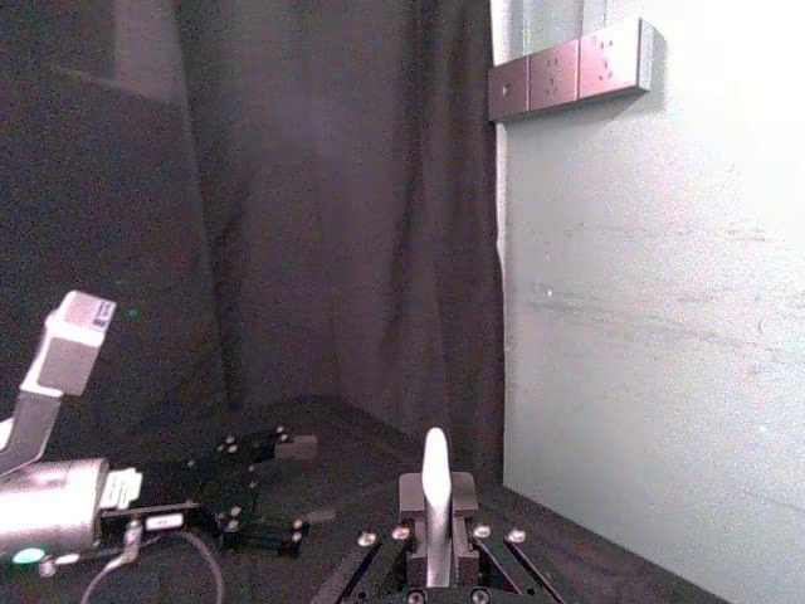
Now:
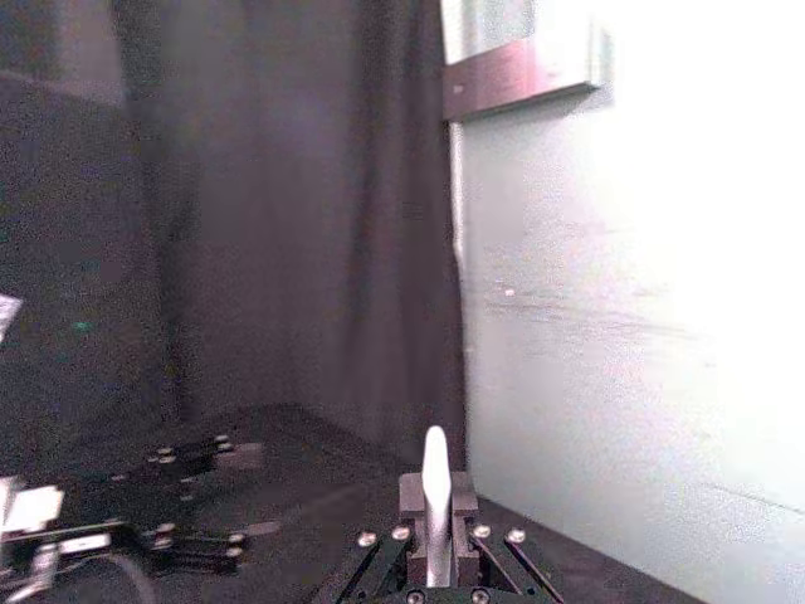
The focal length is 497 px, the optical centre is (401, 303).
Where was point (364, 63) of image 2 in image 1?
[411, 64]
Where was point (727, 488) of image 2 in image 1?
[772, 498]
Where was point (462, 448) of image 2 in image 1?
[500, 445]
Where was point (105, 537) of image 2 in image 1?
[180, 517]
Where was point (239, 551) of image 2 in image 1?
[300, 536]
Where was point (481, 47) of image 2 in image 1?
[529, 48]
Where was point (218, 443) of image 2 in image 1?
[277, 435]
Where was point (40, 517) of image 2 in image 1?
[127, 496]
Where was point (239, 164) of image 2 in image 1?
[289, 163]
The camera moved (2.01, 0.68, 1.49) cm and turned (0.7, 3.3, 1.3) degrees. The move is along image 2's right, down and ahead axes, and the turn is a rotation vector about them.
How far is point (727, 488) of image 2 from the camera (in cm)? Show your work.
Same point in image 1: (772, 498)
Lens distortion: small
Without the rotation = (772, 498) rotated by (-0.7, -3.3, -1.3) degrees = (735, 489)
Disparity in x = 735 - 727 = 8 px, too small to triangulate
Depth by eye ~ 63.3 cm
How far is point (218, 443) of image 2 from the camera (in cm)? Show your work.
Same point in image 1: (277, 435)
Lens distortion: small
Without the rotation = (277, 435) rotated by (-0.7, -3.3, -1.3) degrees = (249, 447)
Disparity in x = 249 - 218 = 31 px
Pixels from centre = 249 - 401 = -152 px
Depth = (focal length * move right - pixels from centre * move ahead) / disparity = (497 * 2.01 - (-152) * 1.49) / 31 = (998.97 - (-226.48)) / 31 = 1225.45 / 31 = 39.5 cm
